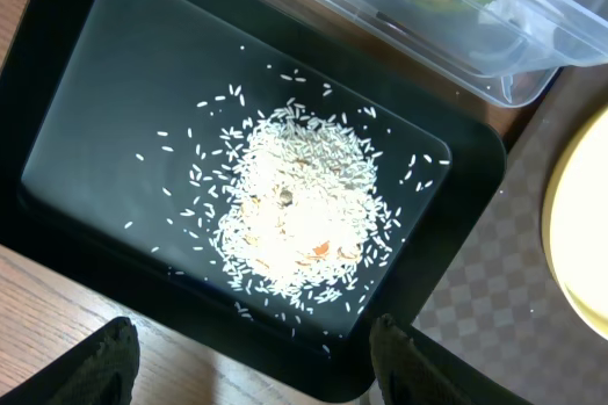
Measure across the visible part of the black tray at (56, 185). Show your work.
True size ≈ 27.6 cm
Edges: (6, 61), (440, 275)
Size in pixels = √((440 − 6)² + (275 − 61)²) = 484 px
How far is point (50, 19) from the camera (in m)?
0.212
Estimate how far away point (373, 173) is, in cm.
24.4
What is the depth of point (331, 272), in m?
0.255
